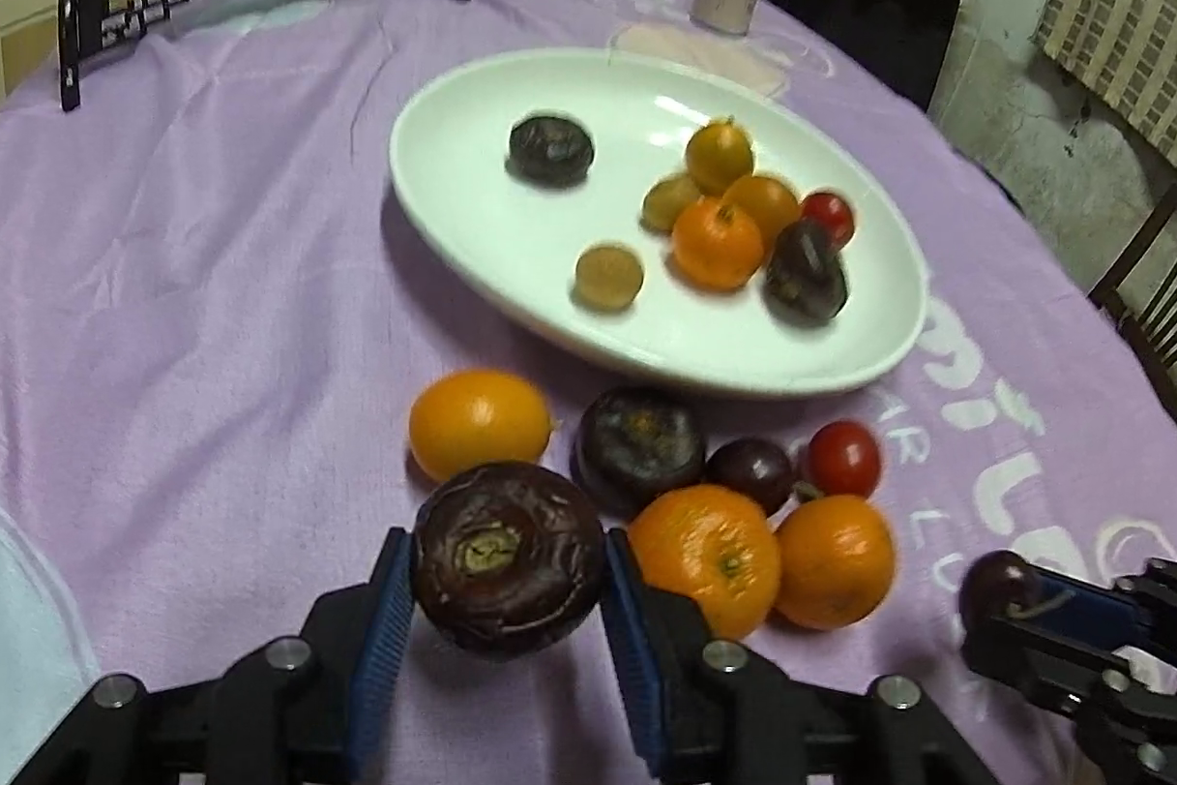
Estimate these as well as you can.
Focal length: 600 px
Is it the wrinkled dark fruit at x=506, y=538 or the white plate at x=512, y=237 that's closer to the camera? The closer one is the wrinkled dark fruit.
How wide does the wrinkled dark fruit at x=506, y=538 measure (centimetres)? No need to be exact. It's about 4 cm across.
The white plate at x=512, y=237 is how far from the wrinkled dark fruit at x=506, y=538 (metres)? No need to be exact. I get 0.16 m.
